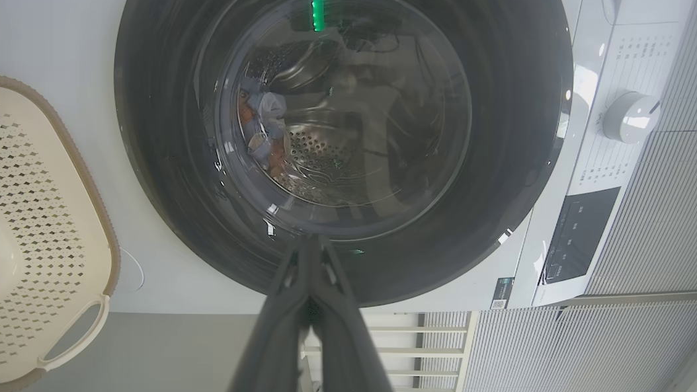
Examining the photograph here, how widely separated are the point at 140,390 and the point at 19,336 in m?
0.38

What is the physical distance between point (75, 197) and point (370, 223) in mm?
379

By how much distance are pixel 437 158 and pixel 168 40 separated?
0.31m

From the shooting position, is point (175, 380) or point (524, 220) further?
point (175, 380)

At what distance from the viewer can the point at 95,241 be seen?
1.292 feet

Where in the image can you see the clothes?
(265, 131)

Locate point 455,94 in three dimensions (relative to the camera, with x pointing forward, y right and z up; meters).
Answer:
(0.349, 0.113, 0.107)

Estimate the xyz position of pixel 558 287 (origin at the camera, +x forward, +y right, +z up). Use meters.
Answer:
(0.475, 0.292, -0.128)

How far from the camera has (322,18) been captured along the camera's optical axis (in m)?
0.32

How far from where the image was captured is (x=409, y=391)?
1612 mm

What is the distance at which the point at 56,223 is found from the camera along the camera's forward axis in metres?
0.38

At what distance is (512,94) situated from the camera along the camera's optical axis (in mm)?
320

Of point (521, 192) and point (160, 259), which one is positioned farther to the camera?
point (160, 259)

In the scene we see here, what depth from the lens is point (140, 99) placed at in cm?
30.3

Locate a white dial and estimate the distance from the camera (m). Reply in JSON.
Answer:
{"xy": [630, 117], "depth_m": 0.340}

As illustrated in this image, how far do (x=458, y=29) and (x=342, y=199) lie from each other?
239 millimetres

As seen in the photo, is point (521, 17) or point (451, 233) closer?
point (521, 17)

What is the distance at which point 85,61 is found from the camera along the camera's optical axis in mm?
313

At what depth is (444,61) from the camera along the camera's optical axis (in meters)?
0.33
